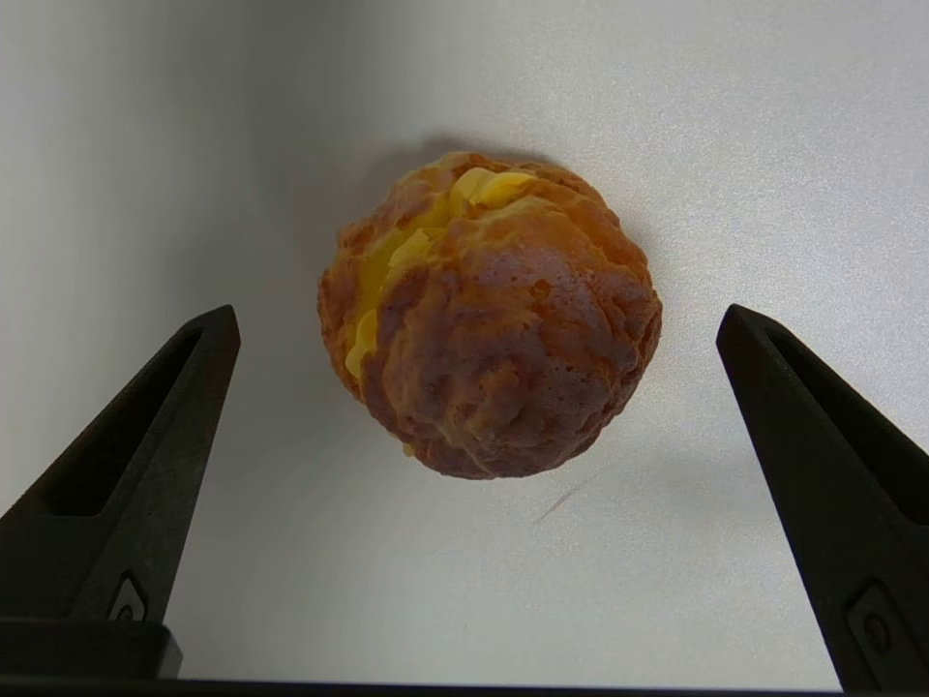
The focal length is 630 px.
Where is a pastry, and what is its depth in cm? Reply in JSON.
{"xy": [494, 319], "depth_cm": 11.6}
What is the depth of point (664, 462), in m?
0.18
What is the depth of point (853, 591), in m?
0.08
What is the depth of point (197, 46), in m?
0.17
